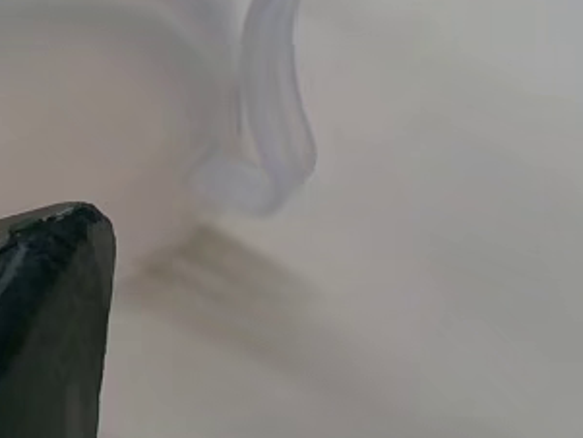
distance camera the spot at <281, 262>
0.176 metres.
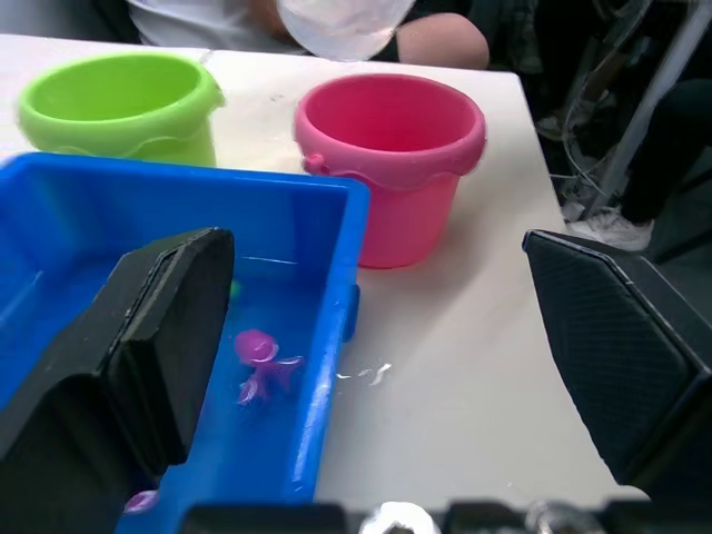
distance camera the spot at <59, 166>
0.236 metres.
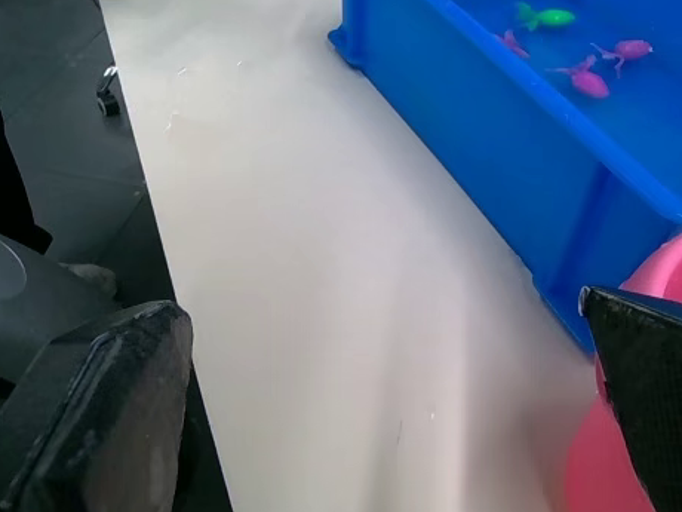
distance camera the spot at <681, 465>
0.069 metres.
